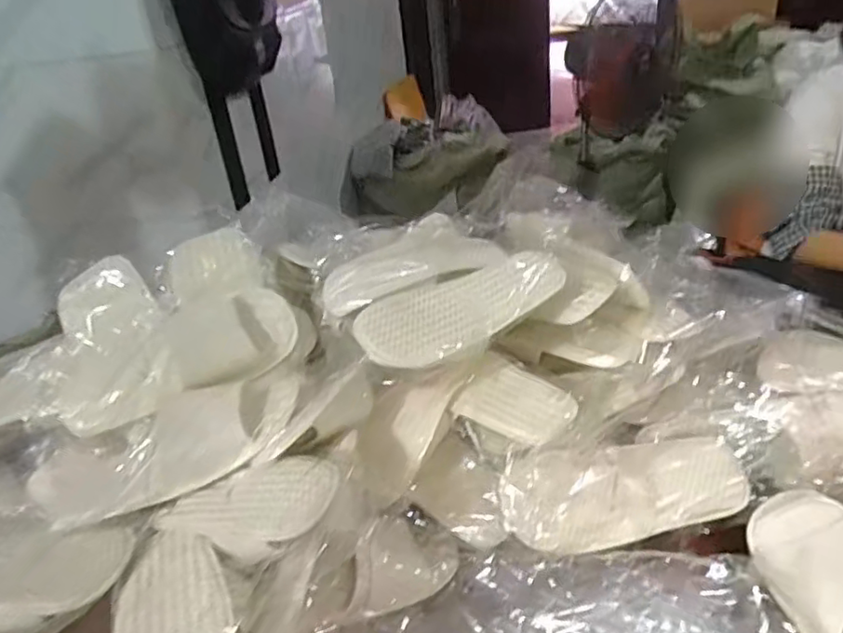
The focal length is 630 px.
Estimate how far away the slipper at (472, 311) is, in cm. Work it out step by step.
Edge pixels: (360, 346), (567, 278)
Physical size parallel to the image plane ≈ 23.8 cm
Apparent size = √((567 - 360)² + (346 - 278)²) = 218 px
Distance = focal length · physical size / apparent size = 630 · 23.8 / 218 = 68.8 cm
